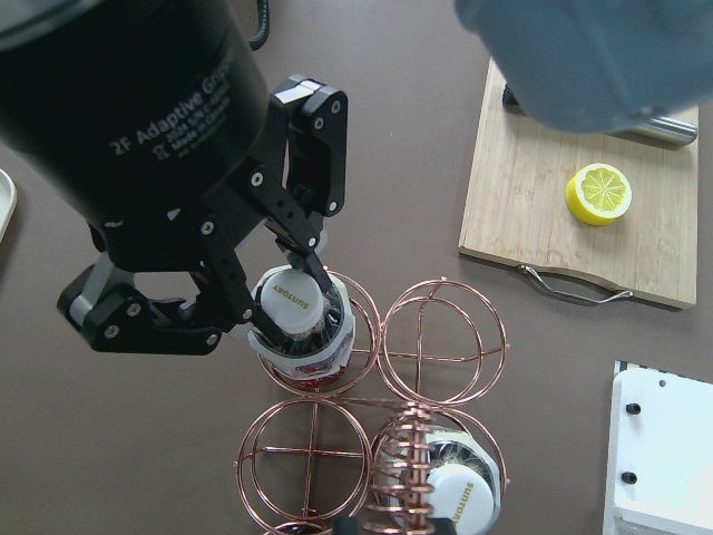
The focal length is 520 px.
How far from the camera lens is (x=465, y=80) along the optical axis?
0.57 metres

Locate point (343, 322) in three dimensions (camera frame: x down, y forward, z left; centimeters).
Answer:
(3.3, 32.9, 0.8)

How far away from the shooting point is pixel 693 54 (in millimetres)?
121

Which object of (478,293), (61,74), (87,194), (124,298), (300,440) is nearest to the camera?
(61,74)

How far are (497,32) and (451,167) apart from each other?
0.40 metres

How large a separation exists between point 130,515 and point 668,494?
451mm

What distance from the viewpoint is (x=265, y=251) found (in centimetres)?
48.8

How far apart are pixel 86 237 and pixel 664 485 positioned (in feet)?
1.83

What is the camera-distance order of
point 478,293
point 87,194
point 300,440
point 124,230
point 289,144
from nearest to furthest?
point 87,194, point 124,230, point 289,144, point 300,440, point 478,293

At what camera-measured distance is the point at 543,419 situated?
0.47 meters

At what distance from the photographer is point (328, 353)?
32.9 centimetres

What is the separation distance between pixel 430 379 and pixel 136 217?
354 millimetres

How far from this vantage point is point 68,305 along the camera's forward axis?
203 millimetres

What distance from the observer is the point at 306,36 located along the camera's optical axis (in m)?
0.56

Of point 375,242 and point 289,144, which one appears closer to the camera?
point 289,144

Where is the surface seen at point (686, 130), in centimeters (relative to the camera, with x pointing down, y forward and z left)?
(-14.6, 54.0, -34.5)

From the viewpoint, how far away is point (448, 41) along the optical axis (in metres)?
0.58

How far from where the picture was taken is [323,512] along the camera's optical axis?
1.407 feet

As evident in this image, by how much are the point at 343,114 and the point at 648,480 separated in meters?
0.42

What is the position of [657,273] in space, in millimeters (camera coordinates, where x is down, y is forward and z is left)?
(3, 505, -294)

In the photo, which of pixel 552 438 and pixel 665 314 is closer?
pixel 552 438

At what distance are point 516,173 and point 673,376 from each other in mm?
241

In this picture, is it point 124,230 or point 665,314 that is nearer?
point 124,230
